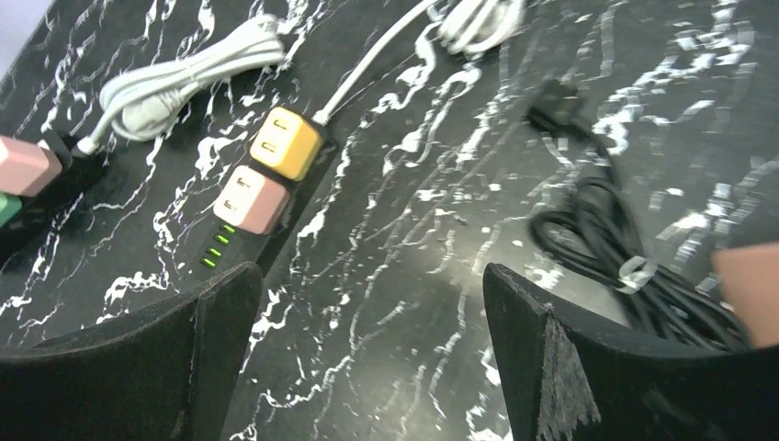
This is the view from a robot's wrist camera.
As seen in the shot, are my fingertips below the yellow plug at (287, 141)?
Yes
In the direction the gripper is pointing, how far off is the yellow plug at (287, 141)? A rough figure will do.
14 cm
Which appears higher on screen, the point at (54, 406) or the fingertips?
The fingertips
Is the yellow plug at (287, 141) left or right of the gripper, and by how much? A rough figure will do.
Left: 6 cm
